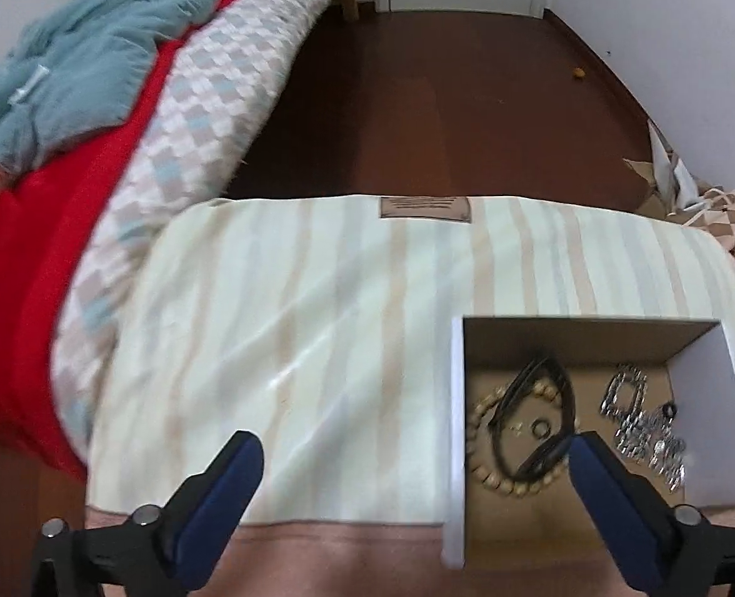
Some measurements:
Question: Of the spot at column 427, row 20 and the spot at column 595, row 586, which one is farther from the camera? Return JSON.
Answer: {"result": "spot at column 427, row 20"}

Question: Need the camera-distance difference: the spot at column 101, row 281 minus the spot at column 223, row 585. (Unit: centimetres) Return JSON.
Answer: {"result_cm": 11.3}

Question: Give a pixel on a striped cloth, and its distance along the optical axis in centimetres. Return JSON.
Answer: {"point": [299, 336], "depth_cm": 26.2}

